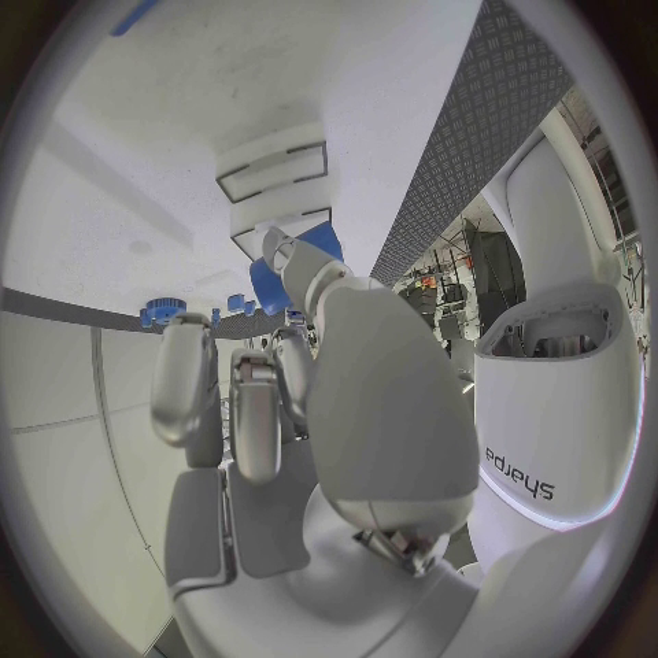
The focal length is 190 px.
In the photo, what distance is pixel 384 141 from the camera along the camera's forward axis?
8.2cm

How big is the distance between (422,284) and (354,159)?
1793mm

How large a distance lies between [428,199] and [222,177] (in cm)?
16.4

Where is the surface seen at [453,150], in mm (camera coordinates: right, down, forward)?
(91, -100, 86)

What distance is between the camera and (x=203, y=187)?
0.083 m

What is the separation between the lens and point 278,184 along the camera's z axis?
3.39 inches

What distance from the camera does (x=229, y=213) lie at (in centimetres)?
10.9

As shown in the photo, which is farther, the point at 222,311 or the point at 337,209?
the point at 222,311

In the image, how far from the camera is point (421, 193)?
0.430 ft

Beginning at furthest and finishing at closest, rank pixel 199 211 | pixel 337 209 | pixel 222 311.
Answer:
pixel 222 311 → pixel 337 209 → pixel 199 211

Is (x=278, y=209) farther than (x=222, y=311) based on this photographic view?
No

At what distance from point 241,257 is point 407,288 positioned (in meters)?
1.901

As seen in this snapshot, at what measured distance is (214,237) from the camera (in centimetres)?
12.7

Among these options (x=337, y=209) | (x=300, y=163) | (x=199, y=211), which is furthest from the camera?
(x=337, y=209)

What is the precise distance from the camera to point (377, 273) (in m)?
0.307

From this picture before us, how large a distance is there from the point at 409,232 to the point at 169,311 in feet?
1.045

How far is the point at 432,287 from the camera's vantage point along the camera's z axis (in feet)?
5.232

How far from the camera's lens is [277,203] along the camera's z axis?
9.8 centimetres

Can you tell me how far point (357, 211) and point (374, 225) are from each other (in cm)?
3.3

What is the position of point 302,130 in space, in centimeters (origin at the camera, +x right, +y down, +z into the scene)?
(-1.0, -7.5, 6.8)

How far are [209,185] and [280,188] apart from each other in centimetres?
4.4

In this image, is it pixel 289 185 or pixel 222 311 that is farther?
pixel 222 311

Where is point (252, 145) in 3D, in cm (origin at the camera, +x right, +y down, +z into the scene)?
(-3.4, -7.1, 6.9)
